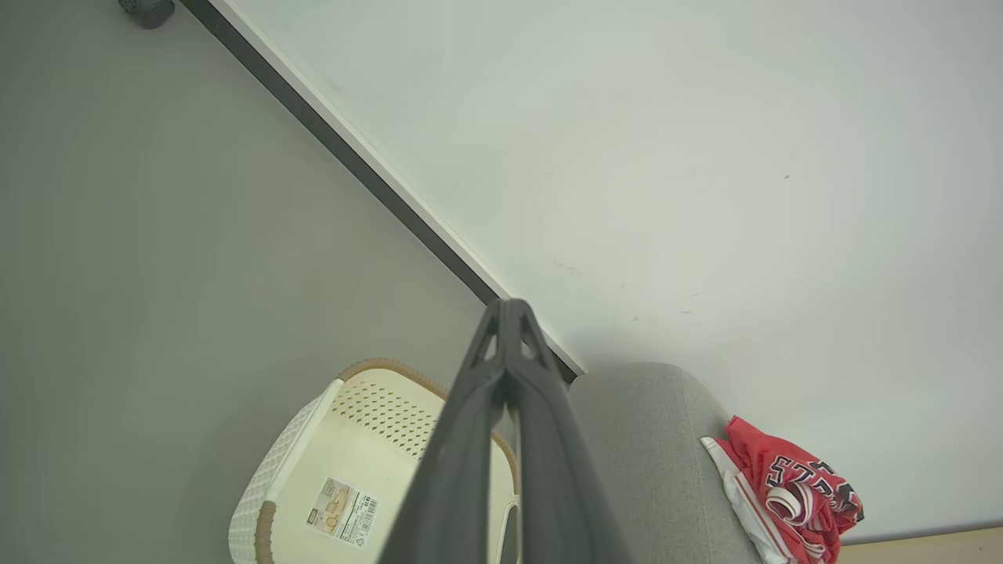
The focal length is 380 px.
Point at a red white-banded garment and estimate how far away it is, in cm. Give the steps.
Pixel: (795, 504)
Opposite edges: (739, 516), (827, 464)
Span in pixels = sqrt((827 - 739)^2 + (516 - 464)^2) = 102 px
Actual span ≈ 13.4 cm
Depth = focal length * actual span / span in pixels = 380 * 13.4 / 102 = 49.9 cm
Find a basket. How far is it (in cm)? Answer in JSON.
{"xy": [318, 506], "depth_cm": 44.9}
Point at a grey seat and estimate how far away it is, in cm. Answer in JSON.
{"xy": [646, 408], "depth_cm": 63.4}
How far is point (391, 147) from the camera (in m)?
0.638
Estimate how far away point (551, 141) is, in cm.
59.2
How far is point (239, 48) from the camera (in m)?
0.562
